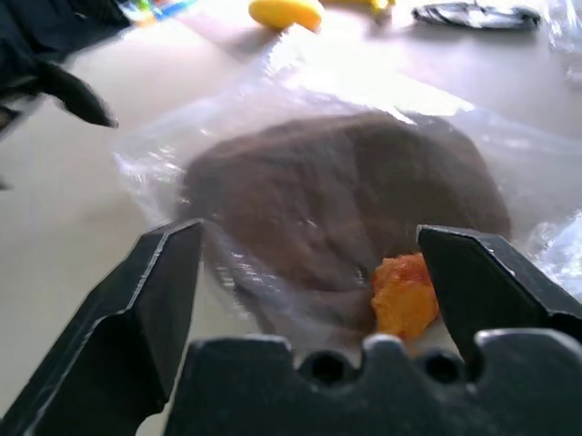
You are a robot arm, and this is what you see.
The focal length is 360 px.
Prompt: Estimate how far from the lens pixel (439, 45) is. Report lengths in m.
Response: 0.375 meters

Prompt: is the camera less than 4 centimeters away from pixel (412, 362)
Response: No

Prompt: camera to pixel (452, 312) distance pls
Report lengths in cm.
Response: 8.4 centimeters

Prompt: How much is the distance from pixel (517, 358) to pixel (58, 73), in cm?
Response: 31.1 centimeters

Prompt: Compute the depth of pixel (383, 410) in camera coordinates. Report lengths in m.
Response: 0.046 meters

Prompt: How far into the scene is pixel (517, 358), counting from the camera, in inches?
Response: 2.0 inches

